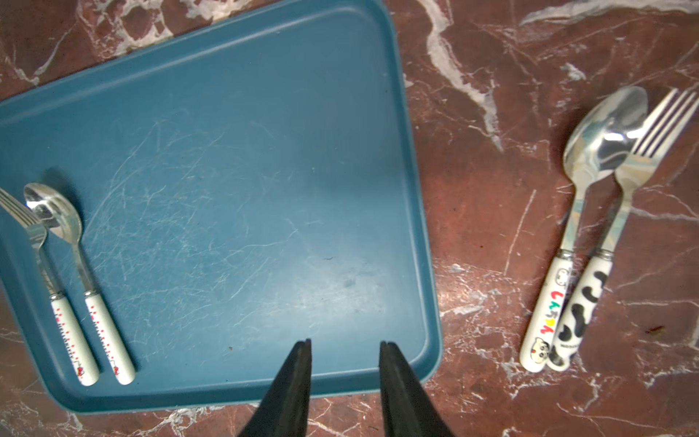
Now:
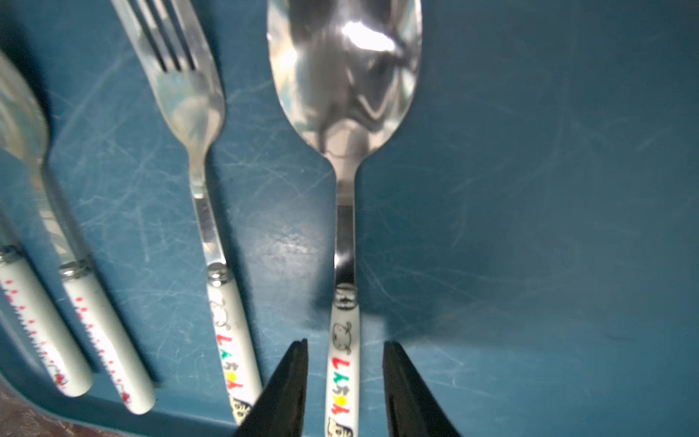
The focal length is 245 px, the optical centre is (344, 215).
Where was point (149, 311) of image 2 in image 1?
[128, 311]
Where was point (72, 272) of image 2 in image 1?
[89, 293]
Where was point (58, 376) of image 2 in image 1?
[79, 369]
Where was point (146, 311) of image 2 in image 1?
[126, 312]
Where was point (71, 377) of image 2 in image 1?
[87, 368]
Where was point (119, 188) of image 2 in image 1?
[111, 245]
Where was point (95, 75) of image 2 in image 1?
[101, 200]
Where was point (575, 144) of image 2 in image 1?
[269, 183]
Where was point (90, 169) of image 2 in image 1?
[99, 240]
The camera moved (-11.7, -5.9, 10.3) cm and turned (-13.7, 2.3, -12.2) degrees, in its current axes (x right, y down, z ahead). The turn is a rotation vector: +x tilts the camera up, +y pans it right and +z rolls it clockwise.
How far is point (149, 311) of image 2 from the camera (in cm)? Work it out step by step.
Match in image 1: (128, 311)
Lens distortion: small
Corrected for the turn = (128, 311) rotated by (13.7, -2.3, 12.2) degrees = (110, 203)
Shift in y = 203 − 311 = -108 px
Pixels from centre = 203 − 215 = -12 px
Depth = (focal length × move down − pixels from centre × move ahead) ÷ shift = (245 × (-5.9) − (-12) × 10.3) ÷ (-108) = (-1445.5 − (-123.6)) ÷ (-108) = -1321.9 ÷ (-108) = 12.2 cm
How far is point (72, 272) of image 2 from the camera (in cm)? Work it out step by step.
Match in image 1: (89, 293)
Lens distortion: small
Corrected for the turn = (89, 293) rotated by (13.7, -2.3, 12.2) degrees = (68, 177)
Shift in y = 177 − 272 = -95 px
Pixels from centre = 177 − 215 = -38 px
Depth = (focal length × move down − pixels from centre × move ahead) ÷ shift = (245 × (-5.9) − (-38) × 10.3) ÷ (-95) = (-1445.5 − (-391.4)) ÷ (-95) = -1054.1 ÷ (-95) = 11.1 cm
